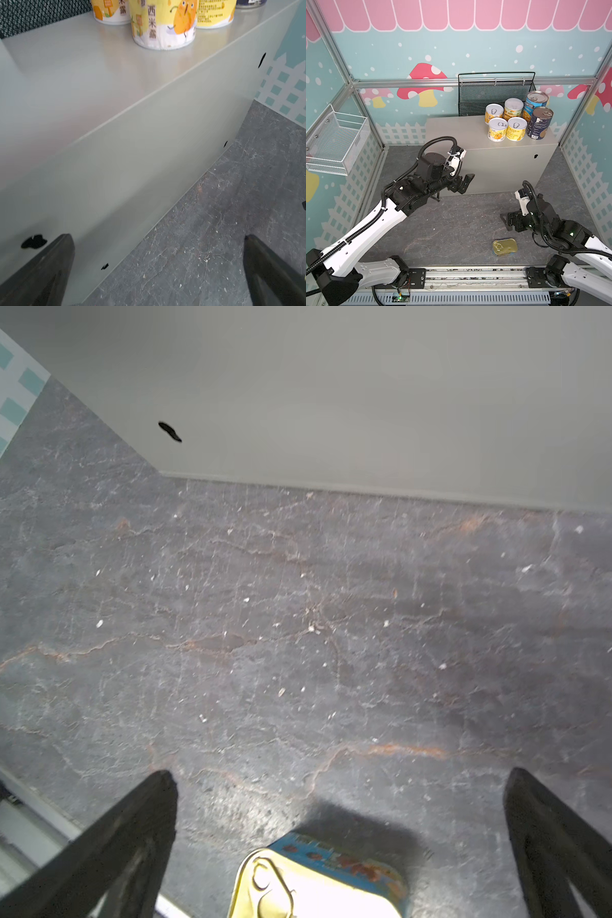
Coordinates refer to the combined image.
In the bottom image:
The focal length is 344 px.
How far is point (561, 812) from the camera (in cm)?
7.7
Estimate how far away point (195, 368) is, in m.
0.235
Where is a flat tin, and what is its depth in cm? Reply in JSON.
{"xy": [320, 884], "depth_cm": 19.2}
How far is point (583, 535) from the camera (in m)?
0.256
